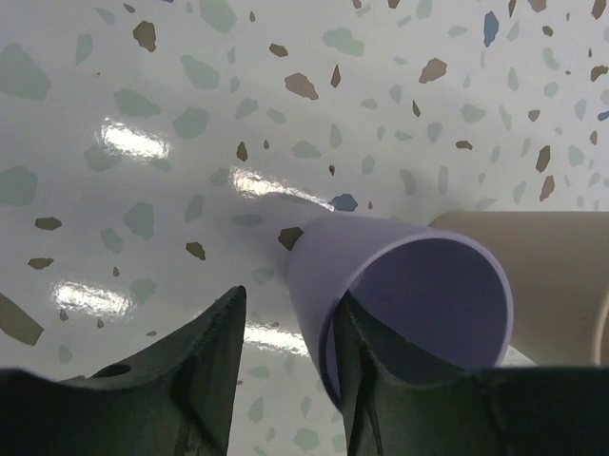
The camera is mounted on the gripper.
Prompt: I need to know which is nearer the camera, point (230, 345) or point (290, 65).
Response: point (230, 345)

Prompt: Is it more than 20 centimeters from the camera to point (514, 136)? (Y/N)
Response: Y

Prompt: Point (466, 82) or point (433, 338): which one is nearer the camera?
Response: point (433, 338)

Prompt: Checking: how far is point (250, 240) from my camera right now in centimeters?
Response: 21.4 centimeters

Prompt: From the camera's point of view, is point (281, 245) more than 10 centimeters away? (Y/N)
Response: Y

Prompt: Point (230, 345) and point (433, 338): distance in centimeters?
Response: 10.4 centimeters

